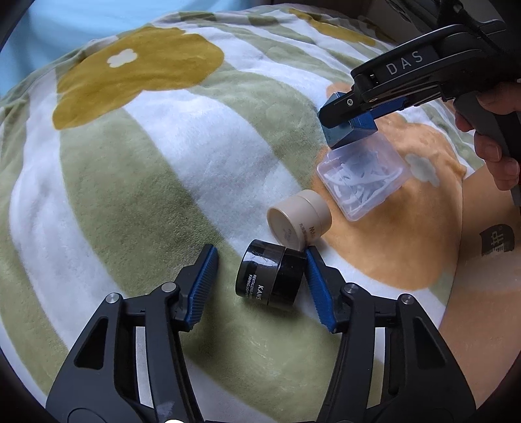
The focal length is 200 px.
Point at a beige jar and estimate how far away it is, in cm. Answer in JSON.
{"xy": [298, 221], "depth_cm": 11.0}
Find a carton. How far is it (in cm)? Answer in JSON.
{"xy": [353, 130], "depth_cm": 13.9}
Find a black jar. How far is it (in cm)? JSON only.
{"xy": [270, 276], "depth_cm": 9.4}
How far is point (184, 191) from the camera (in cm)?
11.8
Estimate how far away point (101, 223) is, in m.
0.088
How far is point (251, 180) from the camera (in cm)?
13.7
